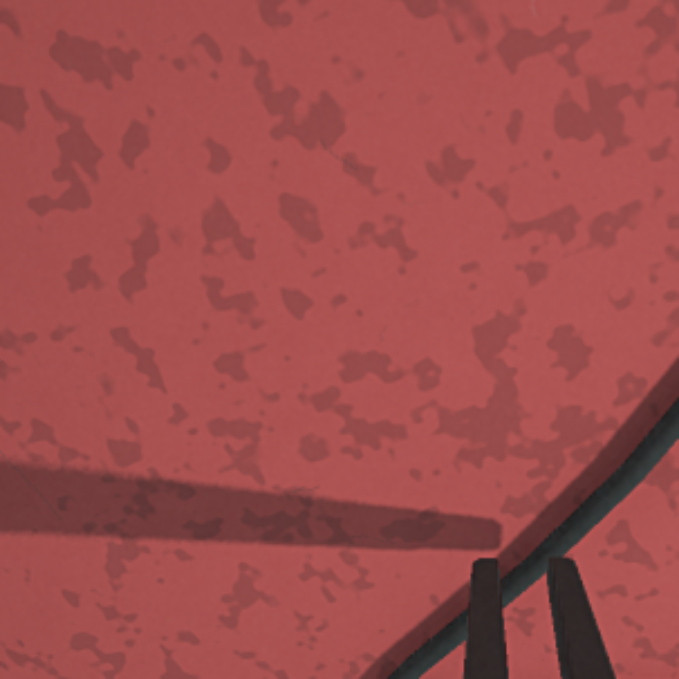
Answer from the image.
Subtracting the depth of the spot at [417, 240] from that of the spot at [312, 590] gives 2.6 centimetres.
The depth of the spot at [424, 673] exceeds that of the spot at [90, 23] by 3.0 centimetres.
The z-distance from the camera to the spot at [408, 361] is 12.7 centimetres.
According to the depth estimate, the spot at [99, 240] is 12.7 centimetres from the camera.
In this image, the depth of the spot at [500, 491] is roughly 13.3 centimetres.
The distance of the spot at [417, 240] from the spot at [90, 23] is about 4.7 centimetres.
